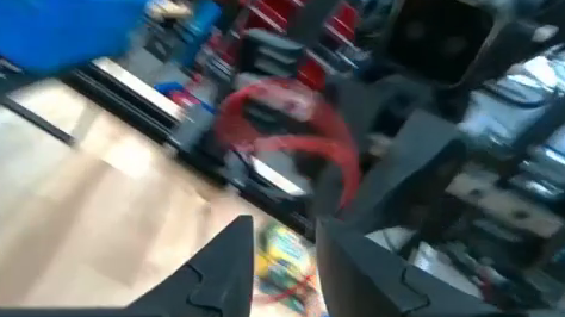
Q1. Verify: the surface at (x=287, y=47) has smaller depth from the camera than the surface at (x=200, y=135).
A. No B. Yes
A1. B

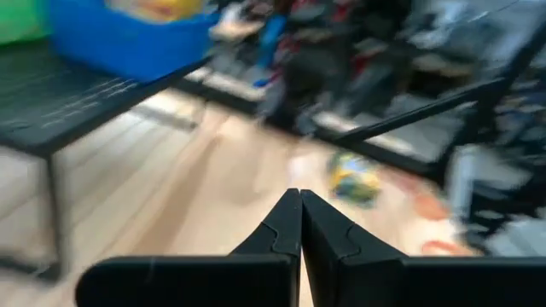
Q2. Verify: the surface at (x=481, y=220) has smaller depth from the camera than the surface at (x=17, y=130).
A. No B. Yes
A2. A

